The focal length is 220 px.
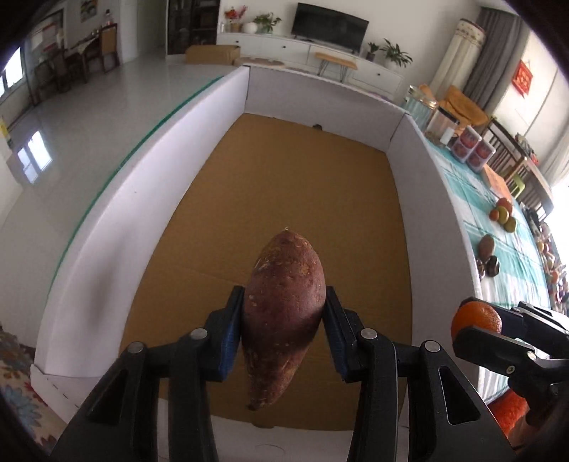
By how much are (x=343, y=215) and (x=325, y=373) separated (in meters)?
0.18

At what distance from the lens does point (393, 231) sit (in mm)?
269

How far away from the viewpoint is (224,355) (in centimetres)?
7.0

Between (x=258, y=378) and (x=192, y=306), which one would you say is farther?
(x=192, y=306)

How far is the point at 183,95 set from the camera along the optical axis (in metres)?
1.48

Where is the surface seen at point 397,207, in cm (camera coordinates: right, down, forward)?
(17.2, -4.1, 29.5)

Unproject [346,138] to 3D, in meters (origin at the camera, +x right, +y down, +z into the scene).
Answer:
(0.122, -0.181, 0.370)

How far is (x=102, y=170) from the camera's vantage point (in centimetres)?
96.3

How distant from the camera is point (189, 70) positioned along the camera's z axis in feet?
6.04

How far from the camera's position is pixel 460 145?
0.47 m

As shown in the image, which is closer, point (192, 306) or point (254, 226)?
point (192, 306)

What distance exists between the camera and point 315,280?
0.329 feet

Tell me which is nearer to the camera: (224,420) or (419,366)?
(419,366)

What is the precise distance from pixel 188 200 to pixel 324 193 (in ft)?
0.56

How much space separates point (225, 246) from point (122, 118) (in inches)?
73.74

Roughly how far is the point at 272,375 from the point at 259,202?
19.6 cm

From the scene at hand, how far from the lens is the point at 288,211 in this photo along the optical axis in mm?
253

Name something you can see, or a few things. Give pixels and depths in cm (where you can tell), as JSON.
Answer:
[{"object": "mandarin", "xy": [477, 318]}, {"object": "reddish-brown sweet potato", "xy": [282, 309], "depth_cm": 8.8}, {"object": "white box", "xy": [117, 220], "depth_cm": 12.7}]
